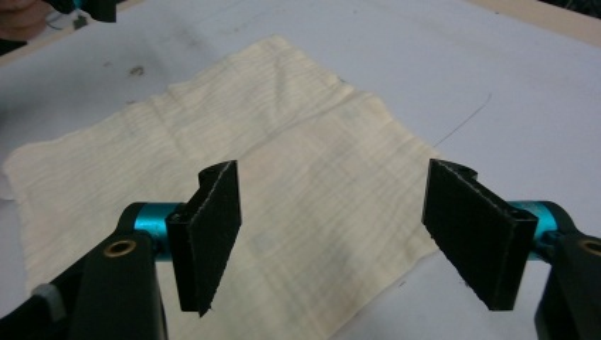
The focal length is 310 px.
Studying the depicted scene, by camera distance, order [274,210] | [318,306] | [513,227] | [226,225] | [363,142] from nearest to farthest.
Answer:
[513,227] → [226,225] → [318,306] → [274,210] → [363,142]

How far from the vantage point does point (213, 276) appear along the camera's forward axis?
0.08 metres

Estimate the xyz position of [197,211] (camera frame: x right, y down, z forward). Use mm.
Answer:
(-24, 10, 73)

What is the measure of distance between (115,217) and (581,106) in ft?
1.20

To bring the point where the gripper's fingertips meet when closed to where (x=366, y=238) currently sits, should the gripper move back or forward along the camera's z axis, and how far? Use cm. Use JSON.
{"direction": "forward", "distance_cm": 8.4}

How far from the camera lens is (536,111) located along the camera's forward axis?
23.7 centimetres

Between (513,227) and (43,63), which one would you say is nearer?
(513,227)

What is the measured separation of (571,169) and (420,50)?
0.543ft

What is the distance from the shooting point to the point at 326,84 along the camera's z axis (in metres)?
0.29

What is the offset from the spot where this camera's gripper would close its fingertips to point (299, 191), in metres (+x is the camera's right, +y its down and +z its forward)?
(-0.009, 0.010, 0.113)

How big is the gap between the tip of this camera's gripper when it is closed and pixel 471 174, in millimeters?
47

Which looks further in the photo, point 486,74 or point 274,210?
point 486,74

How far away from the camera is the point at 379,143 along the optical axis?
240mm

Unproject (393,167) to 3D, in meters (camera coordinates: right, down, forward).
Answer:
(0.068, -0.001, 0.226)

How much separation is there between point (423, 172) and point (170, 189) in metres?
0.19

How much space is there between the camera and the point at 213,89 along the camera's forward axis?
31.2cm

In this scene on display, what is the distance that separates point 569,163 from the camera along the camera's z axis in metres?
0.21

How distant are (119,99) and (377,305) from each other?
0.32m

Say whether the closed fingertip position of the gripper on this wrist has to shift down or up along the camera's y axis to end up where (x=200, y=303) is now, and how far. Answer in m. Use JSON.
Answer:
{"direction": "down", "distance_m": 0.025}

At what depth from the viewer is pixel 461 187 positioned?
0.271 feet

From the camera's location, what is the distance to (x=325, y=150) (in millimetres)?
244

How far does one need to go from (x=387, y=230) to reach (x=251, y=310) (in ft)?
0.32

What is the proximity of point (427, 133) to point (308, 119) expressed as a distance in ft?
0.32

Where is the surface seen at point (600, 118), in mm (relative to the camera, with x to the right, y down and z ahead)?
(220, -38, 225)

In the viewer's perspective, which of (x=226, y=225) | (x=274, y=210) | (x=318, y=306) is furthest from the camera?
(x=274, y=210)

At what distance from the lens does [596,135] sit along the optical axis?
8.56 inches
